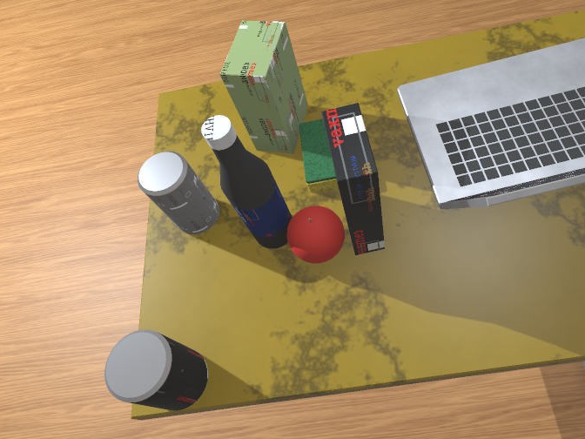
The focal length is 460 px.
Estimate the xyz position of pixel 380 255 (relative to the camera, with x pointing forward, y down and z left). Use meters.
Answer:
(0.599, 0.048, -0.118)

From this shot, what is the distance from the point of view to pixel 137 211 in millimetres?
1515

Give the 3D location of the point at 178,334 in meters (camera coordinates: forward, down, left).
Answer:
(0.611, 0.151, 0.148)

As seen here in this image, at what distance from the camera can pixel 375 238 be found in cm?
56.8

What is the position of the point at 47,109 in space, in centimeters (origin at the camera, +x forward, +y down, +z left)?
(183.2, -42.5, 94.2)

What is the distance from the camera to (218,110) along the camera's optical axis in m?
0.779

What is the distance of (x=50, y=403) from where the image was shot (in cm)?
128.1

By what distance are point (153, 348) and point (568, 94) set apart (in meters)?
0.647

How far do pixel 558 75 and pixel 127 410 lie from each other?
1.233 m

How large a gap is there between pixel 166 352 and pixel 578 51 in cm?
71.2

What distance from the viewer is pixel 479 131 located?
2.095 feet

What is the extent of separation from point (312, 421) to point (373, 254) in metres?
0.679

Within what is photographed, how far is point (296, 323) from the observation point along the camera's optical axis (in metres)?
0.582

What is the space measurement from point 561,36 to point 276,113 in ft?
1.577

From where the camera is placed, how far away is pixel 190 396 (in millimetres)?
541

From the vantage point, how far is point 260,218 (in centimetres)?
55.7

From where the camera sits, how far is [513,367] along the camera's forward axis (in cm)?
50.4
